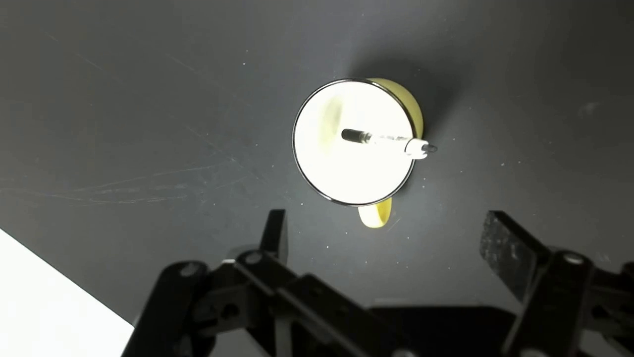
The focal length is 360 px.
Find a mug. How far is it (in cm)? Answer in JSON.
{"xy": [370, 103], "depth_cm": 28.6}
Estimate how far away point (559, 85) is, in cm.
29.2
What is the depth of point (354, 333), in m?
0.076
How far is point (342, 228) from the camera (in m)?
0.408
